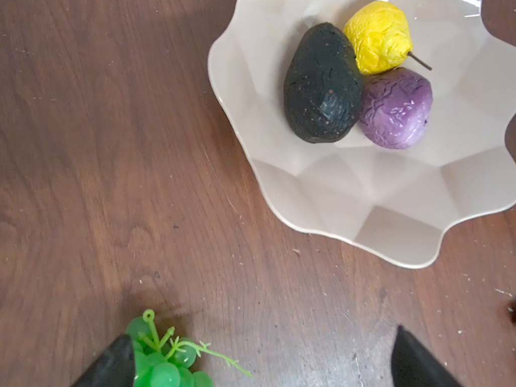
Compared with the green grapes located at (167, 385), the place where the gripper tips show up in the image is higher.
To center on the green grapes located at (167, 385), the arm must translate left.
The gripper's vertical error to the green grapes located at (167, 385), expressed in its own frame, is 10.5 cm down.
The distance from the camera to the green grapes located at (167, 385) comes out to 19.0 cm.
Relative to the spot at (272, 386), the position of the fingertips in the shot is higher.
